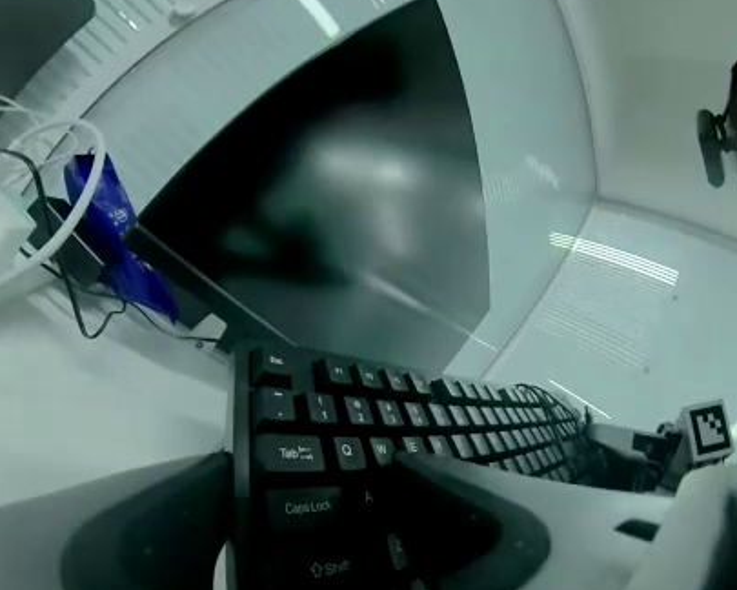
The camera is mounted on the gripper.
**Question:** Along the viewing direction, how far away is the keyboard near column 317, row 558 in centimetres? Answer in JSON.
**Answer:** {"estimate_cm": 7.2}

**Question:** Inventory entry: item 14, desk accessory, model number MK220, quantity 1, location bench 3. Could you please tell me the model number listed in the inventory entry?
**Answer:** The model number listed is MK220.

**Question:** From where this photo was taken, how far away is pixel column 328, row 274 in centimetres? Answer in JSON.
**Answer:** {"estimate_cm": 26.1}

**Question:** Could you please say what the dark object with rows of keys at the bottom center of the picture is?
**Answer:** A computer keyboard.

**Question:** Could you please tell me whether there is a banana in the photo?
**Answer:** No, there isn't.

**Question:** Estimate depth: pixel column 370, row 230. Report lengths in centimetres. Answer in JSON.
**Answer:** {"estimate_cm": 27.8}

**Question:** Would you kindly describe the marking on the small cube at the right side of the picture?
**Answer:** It has a black-and-white square pattern that looks like a fiducial marker.

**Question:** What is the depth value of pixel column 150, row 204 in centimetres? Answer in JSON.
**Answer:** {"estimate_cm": 13.2}

